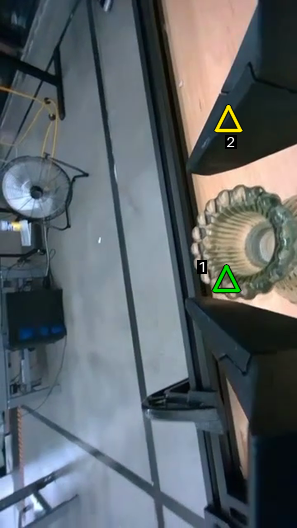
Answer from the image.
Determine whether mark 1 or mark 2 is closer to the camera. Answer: Closer: mark 2
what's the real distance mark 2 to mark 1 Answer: Roughly 4.9cm.
